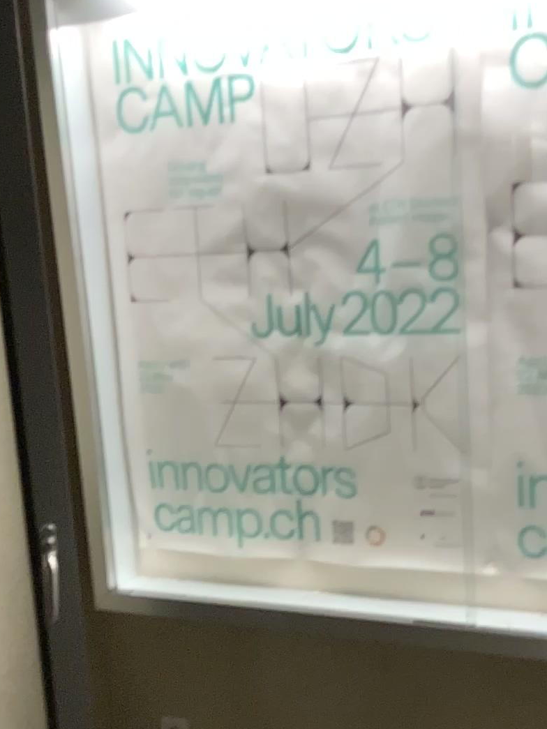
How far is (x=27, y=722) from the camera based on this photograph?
262cm

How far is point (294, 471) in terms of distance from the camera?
2.47 meters

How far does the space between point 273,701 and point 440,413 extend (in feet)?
2.83

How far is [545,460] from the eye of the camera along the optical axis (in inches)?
86.6

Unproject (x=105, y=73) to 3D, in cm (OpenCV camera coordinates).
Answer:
(-38, -66, 258)

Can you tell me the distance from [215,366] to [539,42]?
985mm

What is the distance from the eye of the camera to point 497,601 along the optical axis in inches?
89.9

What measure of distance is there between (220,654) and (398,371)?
2.89 ft

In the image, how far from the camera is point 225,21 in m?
2.37

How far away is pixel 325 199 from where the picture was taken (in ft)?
7.74

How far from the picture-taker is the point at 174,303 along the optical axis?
101 inches

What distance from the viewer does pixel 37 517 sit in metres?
2.06

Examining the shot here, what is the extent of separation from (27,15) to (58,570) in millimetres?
1283

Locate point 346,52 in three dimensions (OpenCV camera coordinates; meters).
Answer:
(0.15, -0.64, 2.31)

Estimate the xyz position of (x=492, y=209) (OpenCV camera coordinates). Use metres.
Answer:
(0.44, -0.31, 2.19)

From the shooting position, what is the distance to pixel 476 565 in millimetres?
2302

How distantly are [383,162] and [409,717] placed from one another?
1237 mm
